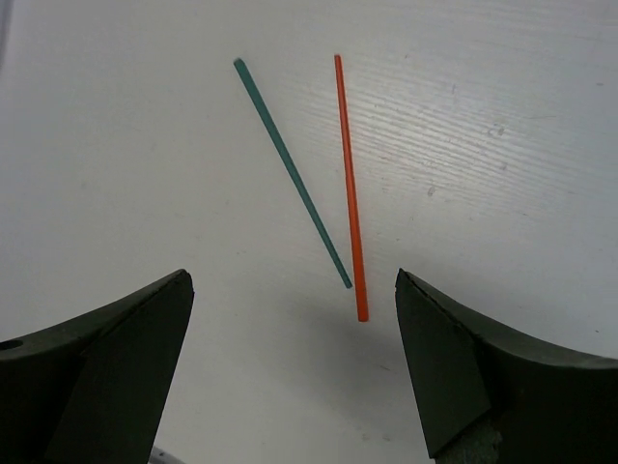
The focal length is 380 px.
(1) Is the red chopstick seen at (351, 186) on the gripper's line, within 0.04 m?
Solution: no
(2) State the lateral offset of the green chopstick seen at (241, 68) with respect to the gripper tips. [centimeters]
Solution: 5 cm to the left
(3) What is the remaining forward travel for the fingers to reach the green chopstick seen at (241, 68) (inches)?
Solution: ~8 in
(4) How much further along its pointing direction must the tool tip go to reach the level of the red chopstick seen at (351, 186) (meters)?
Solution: ~0.12 m
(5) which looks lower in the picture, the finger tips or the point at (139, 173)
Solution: the finger tips
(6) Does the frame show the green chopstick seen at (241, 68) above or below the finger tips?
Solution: above
